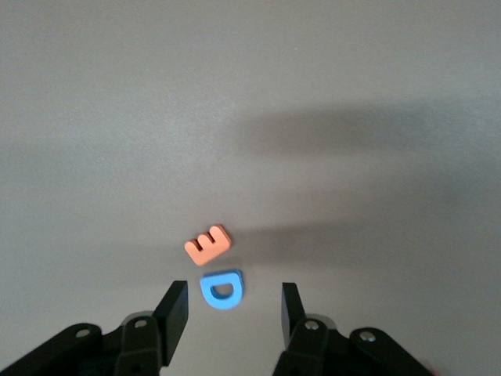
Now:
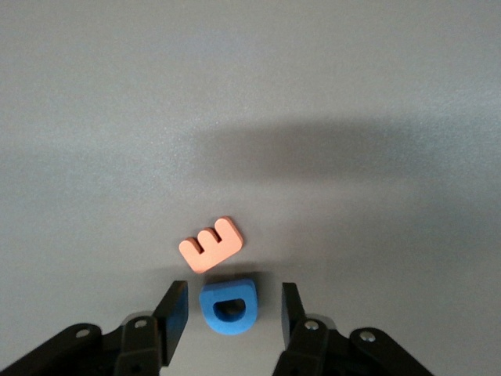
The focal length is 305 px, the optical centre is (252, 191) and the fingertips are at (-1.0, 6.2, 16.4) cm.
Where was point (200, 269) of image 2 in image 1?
[200, 262]
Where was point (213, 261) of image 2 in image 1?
[209, 256]
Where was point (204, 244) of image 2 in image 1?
[202, 244]
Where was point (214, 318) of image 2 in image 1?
[209, 296]
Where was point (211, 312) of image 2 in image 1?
[207, 293]
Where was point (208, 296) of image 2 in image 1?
[205, 281]
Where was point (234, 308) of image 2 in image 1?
[225, 289]
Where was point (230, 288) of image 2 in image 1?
[222, 275]
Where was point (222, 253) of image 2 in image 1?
[217, 250]
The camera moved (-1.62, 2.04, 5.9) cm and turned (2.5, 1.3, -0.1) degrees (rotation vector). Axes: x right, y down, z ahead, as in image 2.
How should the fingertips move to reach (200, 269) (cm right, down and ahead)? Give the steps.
In image 1: (200, 262)
Lens distortion: small
Corrected for the turn = (200, 262) rotated by (-2.5, -1.3, 0.1) degrees = (192, 276)
Disparity in x = 192 - 200 = -8 px, too small to triangulate
Estimated depth: about 16.7 cm
Right of the camera = (x - centre x) * depth / focal length = (200 - 252) * 16.7 / 305 = -2.8 cm
Down from the camera = (y - centre y) * depth / focal length = (269 - 191) * 16.7 / 305 = 4.3 cm
From the fingertips = (right, down, depth) - fingertips = (-2.8, 4.3, 16.7) - (-1.0, 6.2, 16.4) = (-1.8, -1.9, 0.3) cm
Is that point where the fingertips would close? no
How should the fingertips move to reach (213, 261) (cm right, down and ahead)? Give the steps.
In image 1: (209, 256)
Lens distortion: small
Corrected for the turn = (209, 256) rotated by (-2.5, -1.3, 0.1) degrees = (201, 270)
Disparity in x = 201 - 213 = -12 px
Pixels from centre = 201 - 252 = -51 px
Depth = (focal length * move right - pixels from centre * move ahead) / disparity = (305 * (-1.62) - (-51) * 5.9) / (-12) = (-494.1 - (-300.9)) / (-12) = -193.2 / (-12) = 16.1 cm
Right of the camera = (x - centre x) * depth / focal length = (213 - 252) * 16.1 / 305 = -2.1 cm
Down from the camera = (y - centre y) * depth / focal length = (261 - 191) * 16.1 / 305 = 3.7 cm
From the fingertips = (right, down, depth) - fingertips = (-2.1, 3.7, 16.1) - (-1.0, 6.2, 16.4) = (-1.1, -2.5, -0.3) cm
Is that point where the fingertips would close? no
